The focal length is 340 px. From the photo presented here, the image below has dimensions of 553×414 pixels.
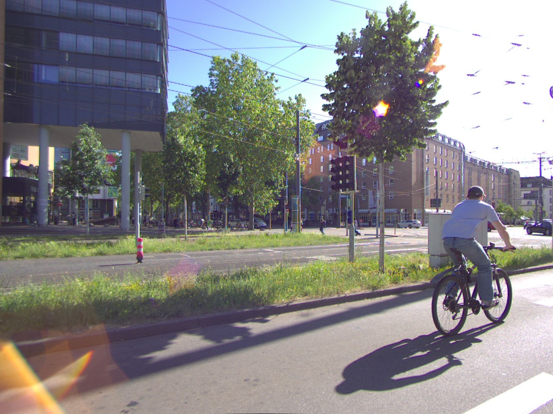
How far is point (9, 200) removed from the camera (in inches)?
1520

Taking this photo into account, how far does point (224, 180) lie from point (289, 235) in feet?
33.2

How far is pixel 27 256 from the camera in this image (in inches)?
484

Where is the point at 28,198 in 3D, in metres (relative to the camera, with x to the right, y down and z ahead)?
(-25.46, -0.83, 34.11)

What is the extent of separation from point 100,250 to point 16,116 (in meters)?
26.3

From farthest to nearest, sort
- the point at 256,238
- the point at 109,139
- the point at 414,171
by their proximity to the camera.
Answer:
1. the point at 414,171
2. the point at 109,139
3. the point at 256,238

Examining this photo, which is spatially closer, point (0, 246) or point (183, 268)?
point (183, 268)

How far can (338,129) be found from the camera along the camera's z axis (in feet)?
28.8

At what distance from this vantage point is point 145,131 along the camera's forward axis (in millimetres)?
35265

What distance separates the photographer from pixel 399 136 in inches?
301

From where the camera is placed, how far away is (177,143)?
18833mm

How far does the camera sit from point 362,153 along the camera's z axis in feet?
28.2

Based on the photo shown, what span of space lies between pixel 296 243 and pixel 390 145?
12251 millimetres

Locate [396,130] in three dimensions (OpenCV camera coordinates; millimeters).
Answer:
(2688, -1642, 7729)

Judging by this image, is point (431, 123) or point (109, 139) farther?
point (109, 139)

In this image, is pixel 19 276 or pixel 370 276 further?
pixel 19 276

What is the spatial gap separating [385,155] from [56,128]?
3661cm

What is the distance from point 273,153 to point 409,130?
3881cm

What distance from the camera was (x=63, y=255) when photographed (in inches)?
508

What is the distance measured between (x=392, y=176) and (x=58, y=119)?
65.8 meters

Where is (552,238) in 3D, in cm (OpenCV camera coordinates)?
(1051, 116, 1330)

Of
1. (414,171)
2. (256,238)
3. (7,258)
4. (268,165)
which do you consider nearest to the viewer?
(7,258)

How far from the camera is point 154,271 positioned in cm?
951
